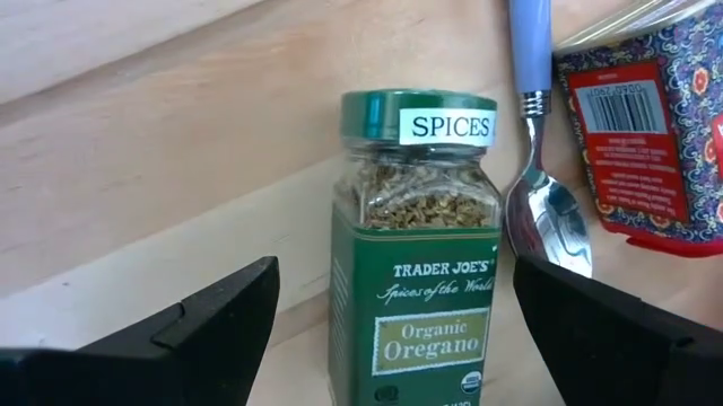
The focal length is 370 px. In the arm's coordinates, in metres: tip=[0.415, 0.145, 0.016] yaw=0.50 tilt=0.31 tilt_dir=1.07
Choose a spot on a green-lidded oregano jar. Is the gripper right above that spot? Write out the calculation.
Green-lidded oregano jar: at (417, 259)
Where the gripper would land: (398, 270)
Gap right in the picture ≈ -0.002 m
Gap up in the picture ≈ 0.009 m
Picture right, in the arm's axes = (cos(yaw), sin(yaw)) = (cos(0.50), sin(0.50)) = (0.878, 0.479)
Picture up, in the arm's axes = (-sin(yaw), cos(yaw)) = (-0.479, 0.878)
Move = gap right × picture right + gap up × picture up = -0.002 × (0.878, 0.479) + 0.009 × (-0.479, 0.878) = (-0.006, 0.007) m
Goal = tip + move = (0.415, 0.145) + (-0.006, 0.007) = (0.409, 0.152) m
Length of the move = √((-0.006)² + 0.007²) = 0.009 m
Lined up (within 0.02 m)? 0.009 < 0.02, so yes
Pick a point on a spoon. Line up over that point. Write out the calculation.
Spoon: at (542, 214)
Where the gripper would land: (398, 270)
Gap right in the picture ≈ 0.062 m
Gap up in the picture ≈ 0.011 m
Picture right, in the arm's axes = (cos(yaw), sin(yaw)) = (cos(0.50), sin(0.50)) = (0.878, 0.479)
Picture up, in the arm's axes = (-sin(yaw), cos(yaw)) = (-0.479, 0.878)
Move = gap right × picture right + gap up × picture up = 0.062 × (0.878, 0.479) + 0.011 × (-0.479, 0.878) = (0.049, 0.039) m
Goal = tip + move = (0.415, 0.145) + (0.049, 0.039) = (0.464, 0.184) m
Length of the move = √(0.049² + 0.039²) = 0.063 m
Lined up before the move (within 0.02 m)? 0.063 ≥ 0.02, so no
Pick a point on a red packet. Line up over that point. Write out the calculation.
Red packet: at (644, 135)
Where the gripper would land: (398, 270)
Gap right in the picture ≈ 0.082 m
Gap up in the picture ≈ 0.039 m
Picture right, in the arm's axes = (cos(yaw), sin(yaw)) = (cos(0.50), sin(0.50)) = (0.878, 0.479)
Picture up, in the arm's axes = (-sin(yaw), cos(yaw)) = (-0.479, 0.878)
Move = gap right × picture right + gap up × picture up = 0.082 × (0.878, 0.479) + 0.039 × (-0.479, 0.878) = (0.053, 0.074) m
Goal = tip + move = (0.415, 0.145) + (0.053, 0.074) = (0.468, 0.219) m
Length of the move = √(0.053² + 0.074²) = 0.091 m
Lined up before the move (within 0.02 m)? 0.091 ≥ 0.02, so no
